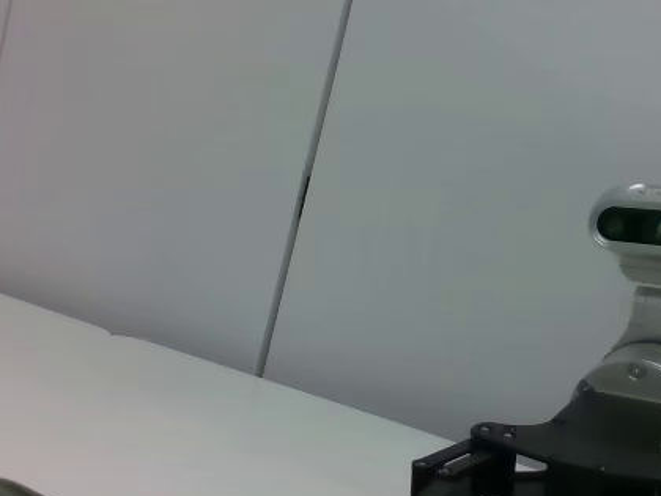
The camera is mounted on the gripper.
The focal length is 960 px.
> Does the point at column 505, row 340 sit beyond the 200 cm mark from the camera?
nope
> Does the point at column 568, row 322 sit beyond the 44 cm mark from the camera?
yep
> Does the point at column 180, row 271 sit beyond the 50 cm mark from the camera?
yep
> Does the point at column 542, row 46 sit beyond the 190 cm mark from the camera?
nope
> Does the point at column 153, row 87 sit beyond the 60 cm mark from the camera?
yep
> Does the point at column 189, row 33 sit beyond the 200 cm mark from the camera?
nope
